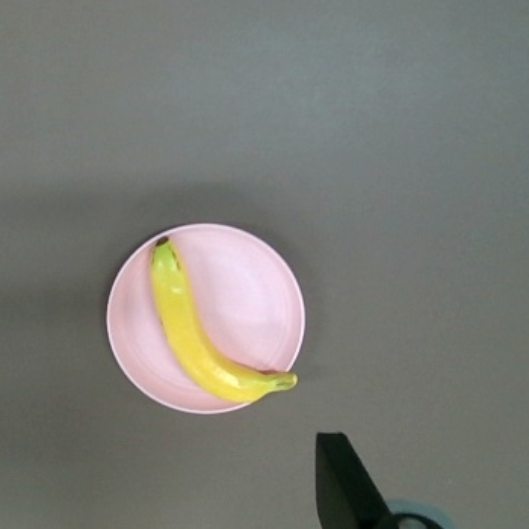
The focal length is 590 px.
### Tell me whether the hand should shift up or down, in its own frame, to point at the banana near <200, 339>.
Go down.

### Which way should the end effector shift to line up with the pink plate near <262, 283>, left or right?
That's right.

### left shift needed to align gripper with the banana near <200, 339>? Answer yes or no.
No.

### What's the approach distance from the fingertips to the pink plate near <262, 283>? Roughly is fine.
Approx. 17 inches.

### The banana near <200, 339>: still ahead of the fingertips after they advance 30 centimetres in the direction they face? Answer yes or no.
Yes.

